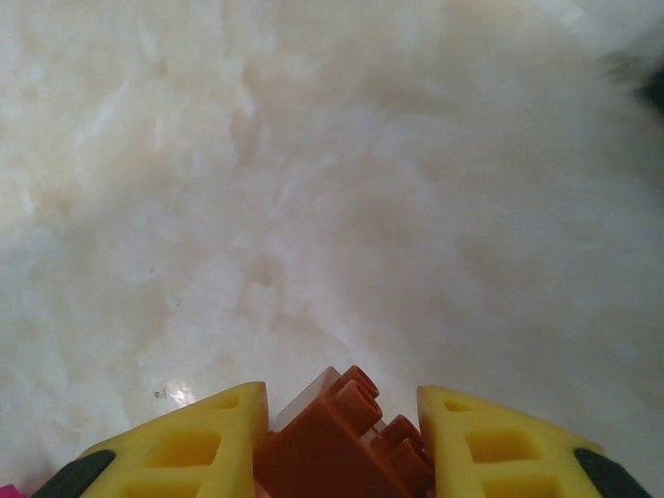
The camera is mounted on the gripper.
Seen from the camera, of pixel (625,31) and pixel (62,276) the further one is pixel (62,276).
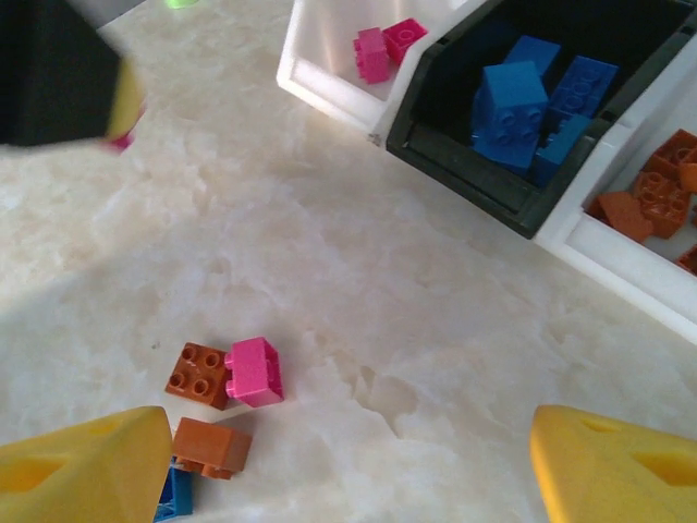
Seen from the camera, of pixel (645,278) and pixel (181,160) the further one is pixel (181,160).
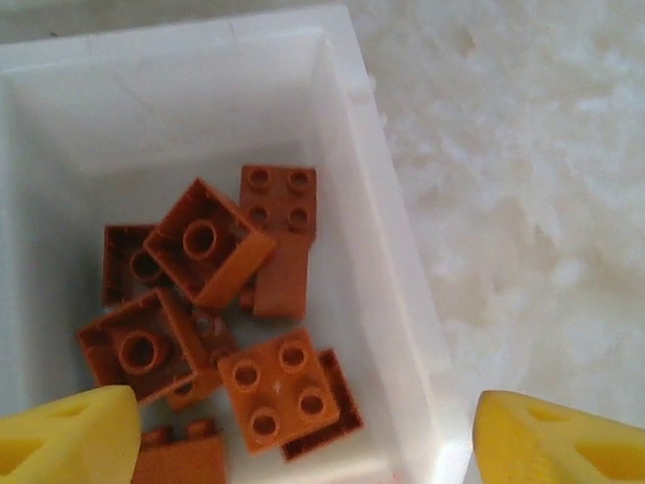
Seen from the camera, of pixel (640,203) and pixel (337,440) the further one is pixel (640,203).
